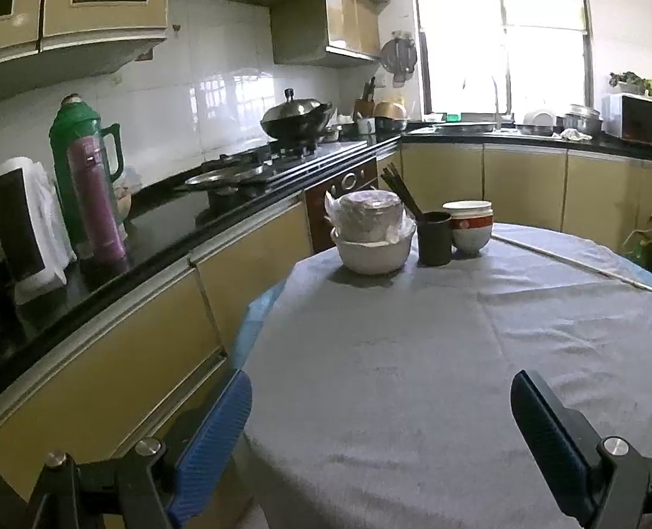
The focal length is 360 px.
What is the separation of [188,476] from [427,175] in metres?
1.86

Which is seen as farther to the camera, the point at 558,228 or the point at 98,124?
the point at 558,228

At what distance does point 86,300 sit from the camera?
46.7 cm

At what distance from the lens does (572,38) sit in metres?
1.52

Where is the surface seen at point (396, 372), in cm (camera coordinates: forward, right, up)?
(48.0, 9.7, -15.2)

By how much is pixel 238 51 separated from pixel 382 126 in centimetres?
96.1

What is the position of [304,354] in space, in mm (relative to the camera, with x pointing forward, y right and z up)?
(545, -35, -139)

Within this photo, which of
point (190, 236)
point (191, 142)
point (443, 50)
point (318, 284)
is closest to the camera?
point (190, 236)

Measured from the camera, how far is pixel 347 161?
4.065 ft

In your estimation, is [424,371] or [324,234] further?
[324,234]

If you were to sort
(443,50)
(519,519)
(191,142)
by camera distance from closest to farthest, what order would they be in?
1. (519,519)
2. (191,142)
3. (443,50)

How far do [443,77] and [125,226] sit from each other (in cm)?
210.6

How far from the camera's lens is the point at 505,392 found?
40.3 cm

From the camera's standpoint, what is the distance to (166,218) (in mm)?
817

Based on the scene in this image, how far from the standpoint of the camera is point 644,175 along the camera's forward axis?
1194mm

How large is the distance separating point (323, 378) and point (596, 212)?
166.7 centimetres

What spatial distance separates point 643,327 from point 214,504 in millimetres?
996

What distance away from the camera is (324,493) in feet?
1.06

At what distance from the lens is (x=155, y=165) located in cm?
115.7

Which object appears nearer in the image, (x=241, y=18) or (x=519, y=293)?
(x=519, y=293)

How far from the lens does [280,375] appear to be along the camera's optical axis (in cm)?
50.9

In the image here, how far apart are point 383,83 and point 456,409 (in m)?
2.24

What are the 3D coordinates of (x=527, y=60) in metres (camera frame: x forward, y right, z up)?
(1.742, 1.221, 1.321)
